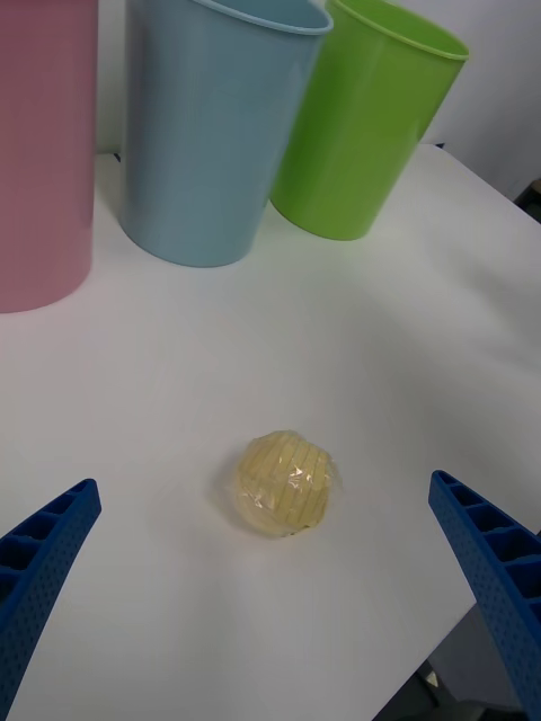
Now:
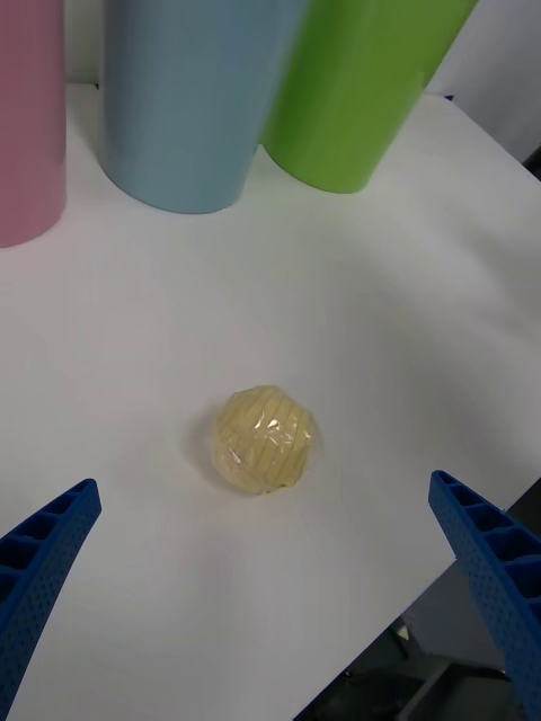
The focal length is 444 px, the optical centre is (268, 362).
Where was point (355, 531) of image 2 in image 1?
[376, 571]
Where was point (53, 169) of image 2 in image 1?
[81, 236]
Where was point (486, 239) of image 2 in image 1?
[489, 276]
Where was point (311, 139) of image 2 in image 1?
[316, 193]
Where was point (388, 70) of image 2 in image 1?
[384, 130]
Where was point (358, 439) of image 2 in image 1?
[375, 479]
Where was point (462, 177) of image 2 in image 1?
[462, 218]
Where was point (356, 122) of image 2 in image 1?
[358, 176]
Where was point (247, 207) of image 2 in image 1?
[258, 259]
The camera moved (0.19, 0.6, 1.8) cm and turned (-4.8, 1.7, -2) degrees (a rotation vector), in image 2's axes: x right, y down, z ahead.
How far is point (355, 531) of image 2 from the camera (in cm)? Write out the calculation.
Match in image 1: (376, 571)
Lens distortion: small
Without the rotation = (376, 571) rotated by (4.8, -1.7, 2) degrees = (352, 529)
Parallax in x = 352 - 355 = -3 px, too small to triangulate
Depth ~ 31.2 cm
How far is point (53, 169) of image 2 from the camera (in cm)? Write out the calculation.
Match in image 1: (81, 236)
Lens distortion: small
Without the rotation = (81, 236) rotated by (4.8, -1.7, 2) degrees = (65, 186)
Parallax in y = 186 - 169 = 17 px
Pixels from centre = 186 - 362 = -176 px
Depth = (focal length * move down - pixels from centre * move ahead) / parallax = (444 * 0.6 - (-176) * 1.8) / 17 = (266.4 - (-316.8)) / 17 = 583.2 / 17 = 34.3 cm
